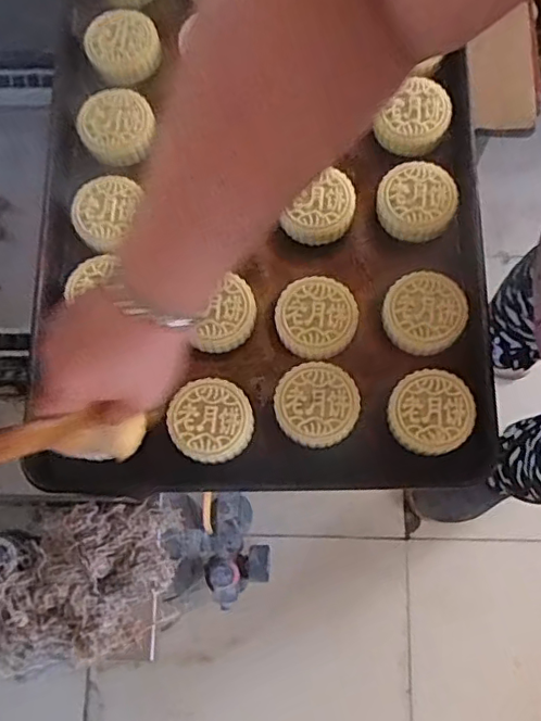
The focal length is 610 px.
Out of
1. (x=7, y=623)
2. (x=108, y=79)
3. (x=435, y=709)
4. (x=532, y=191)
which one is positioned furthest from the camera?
(x=532, y=191)

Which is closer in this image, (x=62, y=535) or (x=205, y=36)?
(x=205, y=36)

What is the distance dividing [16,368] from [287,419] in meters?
0.261

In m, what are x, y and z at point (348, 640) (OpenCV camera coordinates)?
(0.149, 0.538, 1.114)

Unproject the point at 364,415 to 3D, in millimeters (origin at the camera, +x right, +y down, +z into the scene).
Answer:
(83, 50, 527)

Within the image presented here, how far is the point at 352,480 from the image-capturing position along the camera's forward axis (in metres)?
0.494

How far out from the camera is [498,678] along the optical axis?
107.5 centimetres

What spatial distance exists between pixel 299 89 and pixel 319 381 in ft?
0.843

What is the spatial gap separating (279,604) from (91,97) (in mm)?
908

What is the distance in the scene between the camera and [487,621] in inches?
43.75

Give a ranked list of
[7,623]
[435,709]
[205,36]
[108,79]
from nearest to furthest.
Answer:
1. [205,36]
2. [7,623]
3. [108,79]
4. [435,709]

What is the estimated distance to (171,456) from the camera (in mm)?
514

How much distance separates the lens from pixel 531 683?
1071mm

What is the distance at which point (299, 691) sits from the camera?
1095 millimetres

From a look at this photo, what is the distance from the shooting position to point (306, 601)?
1134 millimetres

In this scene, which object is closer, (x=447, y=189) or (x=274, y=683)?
(x=447, y=189)

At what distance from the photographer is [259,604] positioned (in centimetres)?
113.4

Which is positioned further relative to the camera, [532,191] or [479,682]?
[532,191]

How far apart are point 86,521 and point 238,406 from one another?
0.167 meters

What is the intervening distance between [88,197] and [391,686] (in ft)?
3.257

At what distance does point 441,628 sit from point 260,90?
3.529 feet

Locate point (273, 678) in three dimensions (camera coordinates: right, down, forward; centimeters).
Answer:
(0.5, 60.6, 110.3)

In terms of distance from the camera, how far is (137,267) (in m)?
0.360
